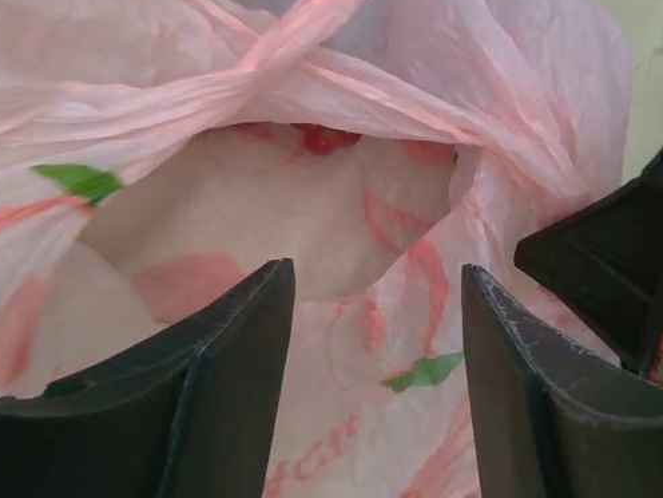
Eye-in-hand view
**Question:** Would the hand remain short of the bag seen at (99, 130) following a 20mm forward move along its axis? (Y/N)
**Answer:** Y

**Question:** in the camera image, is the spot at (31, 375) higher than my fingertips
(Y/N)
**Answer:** N

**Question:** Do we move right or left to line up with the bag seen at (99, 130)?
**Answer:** left

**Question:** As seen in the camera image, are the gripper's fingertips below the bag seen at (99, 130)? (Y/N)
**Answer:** Y

